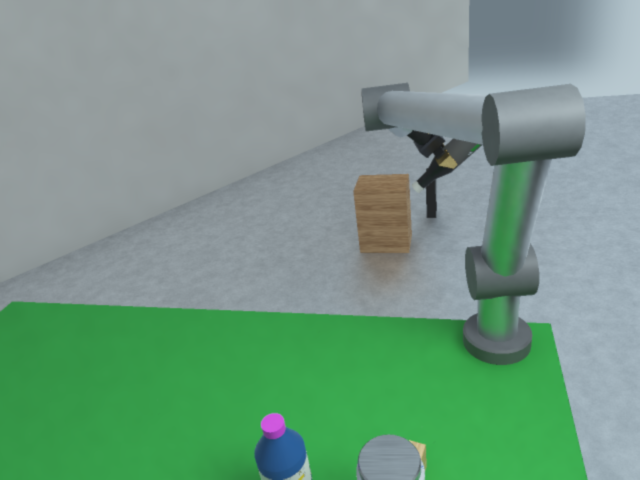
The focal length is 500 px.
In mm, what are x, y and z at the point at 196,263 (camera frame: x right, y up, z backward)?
(-701, -133, -2862)

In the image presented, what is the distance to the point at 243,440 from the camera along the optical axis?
0.842 m

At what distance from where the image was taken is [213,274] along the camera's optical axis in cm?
273.5

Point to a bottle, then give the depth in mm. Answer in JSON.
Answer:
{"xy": [281, 452], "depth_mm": 648}

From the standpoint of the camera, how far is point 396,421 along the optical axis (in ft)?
2.737

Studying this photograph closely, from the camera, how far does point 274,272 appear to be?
267.0 cm

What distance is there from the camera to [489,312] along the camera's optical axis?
88.9 centimetres

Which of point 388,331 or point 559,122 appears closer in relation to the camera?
point 559,122

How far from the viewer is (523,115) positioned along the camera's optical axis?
0.612 meters

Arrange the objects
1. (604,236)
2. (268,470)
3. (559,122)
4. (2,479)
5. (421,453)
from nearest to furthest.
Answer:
(559,122) < (268,470) < (421,453) < (2,479) < (604,236)

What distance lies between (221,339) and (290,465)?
46.8 centimetres

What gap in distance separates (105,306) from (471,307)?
1.539 m

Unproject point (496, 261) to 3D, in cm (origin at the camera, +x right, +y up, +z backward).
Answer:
(28.4, -3.5, -81.2)

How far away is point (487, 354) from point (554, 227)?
6.684 ft

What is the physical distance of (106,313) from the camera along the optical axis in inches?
48.08

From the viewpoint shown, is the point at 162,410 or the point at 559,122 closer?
the point at 559,122

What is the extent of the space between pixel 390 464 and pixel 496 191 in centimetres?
39.6

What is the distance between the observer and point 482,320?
913 mm
